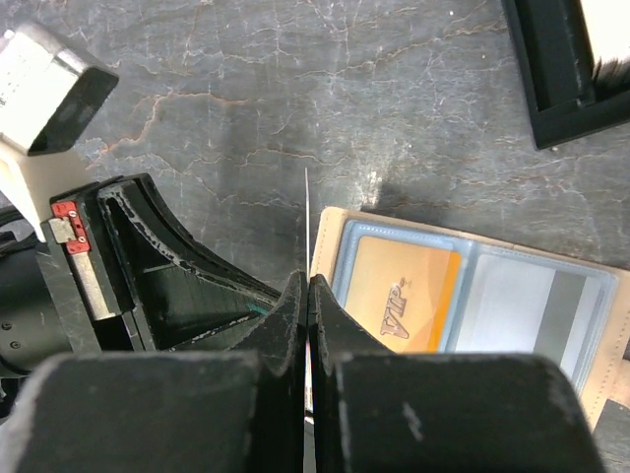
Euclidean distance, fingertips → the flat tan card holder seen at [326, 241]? approximately 7.7 cm
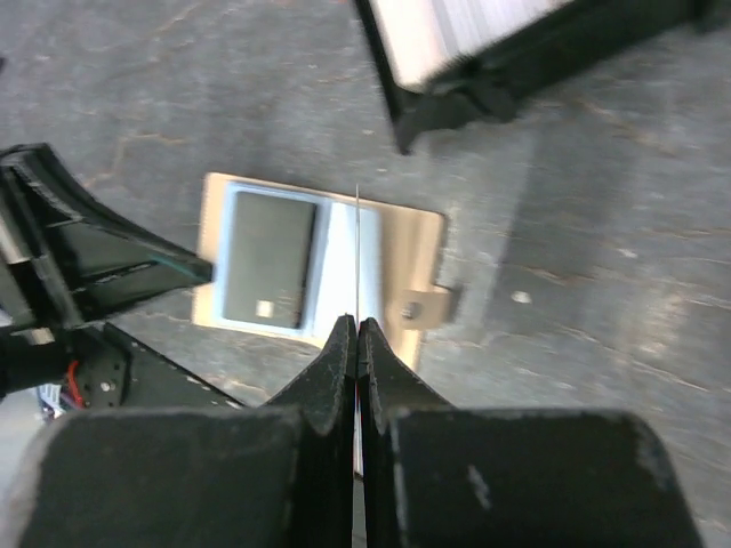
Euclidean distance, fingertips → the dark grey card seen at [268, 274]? approximately 15.6 cm
